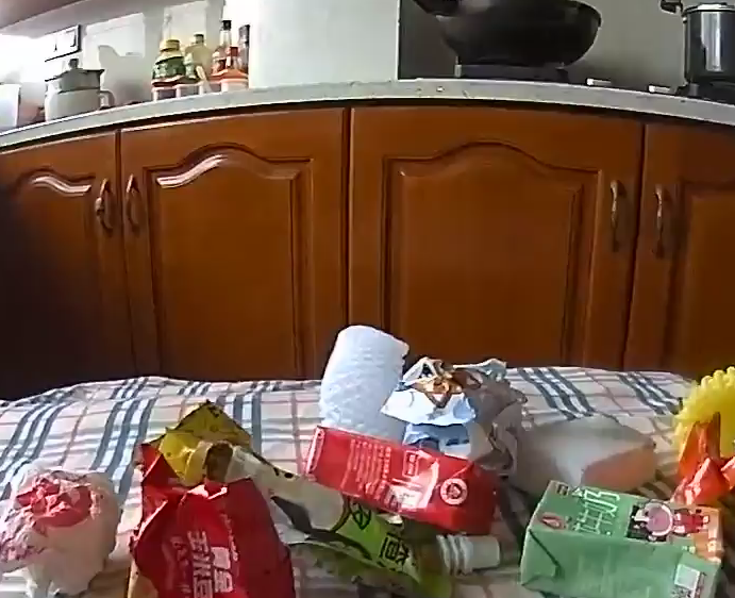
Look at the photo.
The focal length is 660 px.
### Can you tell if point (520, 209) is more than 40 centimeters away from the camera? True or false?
true

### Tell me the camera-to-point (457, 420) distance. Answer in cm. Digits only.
32.9

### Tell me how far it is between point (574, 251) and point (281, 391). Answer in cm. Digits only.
63.4

